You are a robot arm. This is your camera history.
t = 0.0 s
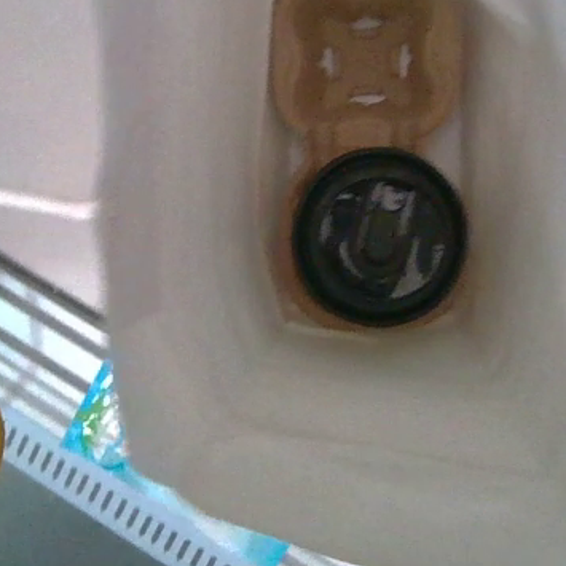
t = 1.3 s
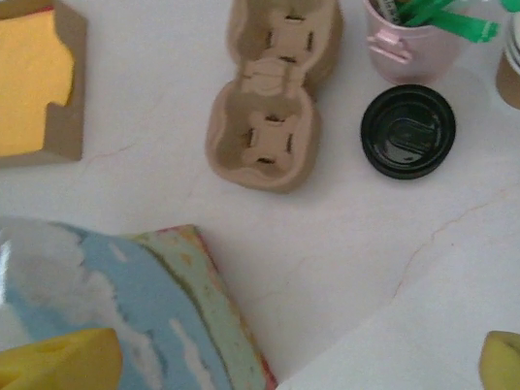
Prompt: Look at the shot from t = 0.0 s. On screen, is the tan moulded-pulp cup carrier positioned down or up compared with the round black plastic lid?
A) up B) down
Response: A

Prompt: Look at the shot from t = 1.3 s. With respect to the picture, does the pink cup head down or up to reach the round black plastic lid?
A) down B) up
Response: A

